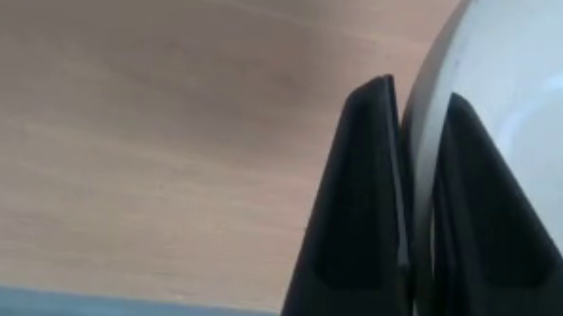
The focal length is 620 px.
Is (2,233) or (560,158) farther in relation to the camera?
(2,233)

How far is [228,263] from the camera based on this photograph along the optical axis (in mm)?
295

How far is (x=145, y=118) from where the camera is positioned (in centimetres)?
30.0

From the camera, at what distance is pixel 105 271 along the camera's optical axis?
28.5 cm

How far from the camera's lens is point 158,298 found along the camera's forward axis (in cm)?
28.7

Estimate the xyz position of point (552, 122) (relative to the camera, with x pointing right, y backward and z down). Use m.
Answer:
(0.072, -0.156, -0.009)

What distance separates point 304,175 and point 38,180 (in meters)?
0.119

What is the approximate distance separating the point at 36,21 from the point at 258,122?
4.38 inches

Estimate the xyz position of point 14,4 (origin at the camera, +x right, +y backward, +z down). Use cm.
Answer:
(-12.1, -29.9, -7.1)

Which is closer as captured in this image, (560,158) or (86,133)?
(560,158)

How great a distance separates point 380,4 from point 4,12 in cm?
18.4

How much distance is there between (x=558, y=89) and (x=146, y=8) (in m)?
0.215

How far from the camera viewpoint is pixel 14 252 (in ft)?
0.922

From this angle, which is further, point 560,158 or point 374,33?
point 374,33

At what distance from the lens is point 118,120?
0.298 meters

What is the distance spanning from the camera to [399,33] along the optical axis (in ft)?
1.091

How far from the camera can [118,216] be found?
0.951 feet

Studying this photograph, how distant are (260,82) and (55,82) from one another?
9.4 centimetres

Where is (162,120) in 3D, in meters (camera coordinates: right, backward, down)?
(-0.055, -0.302, -0.018)

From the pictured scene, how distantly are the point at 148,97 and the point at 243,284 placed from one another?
99mm

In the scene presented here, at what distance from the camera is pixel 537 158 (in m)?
0.156
